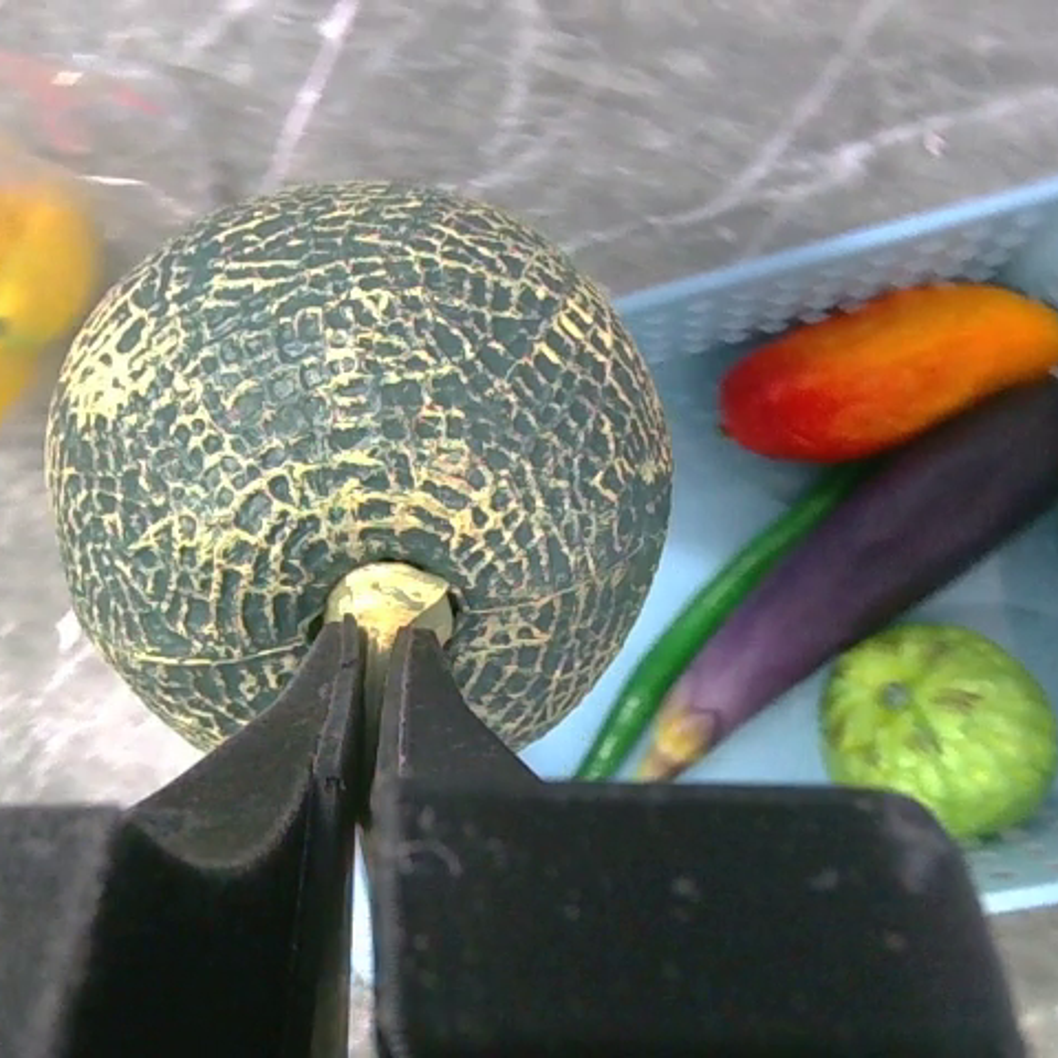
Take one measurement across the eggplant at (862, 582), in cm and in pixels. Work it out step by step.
True span ≈ 4.1 cm
Opposite edges: (820, 522), (890, 621)
Span in the image = √((890 − 820)² + (621 − 522)²) = 121 px
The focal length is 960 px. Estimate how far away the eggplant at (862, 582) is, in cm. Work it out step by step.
Distance = focal length × true span ÷ span in the image = 960 × 4.1 ÷ 121 = 32.5 cm
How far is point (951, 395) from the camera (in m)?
0.32
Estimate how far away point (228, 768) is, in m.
0.09
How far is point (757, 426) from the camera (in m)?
0.35
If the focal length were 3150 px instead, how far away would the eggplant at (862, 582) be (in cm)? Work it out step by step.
Distance = focal length × true span ÷ span in the image = 3150 × 4.1 ÷ 121 = 106.7 cm
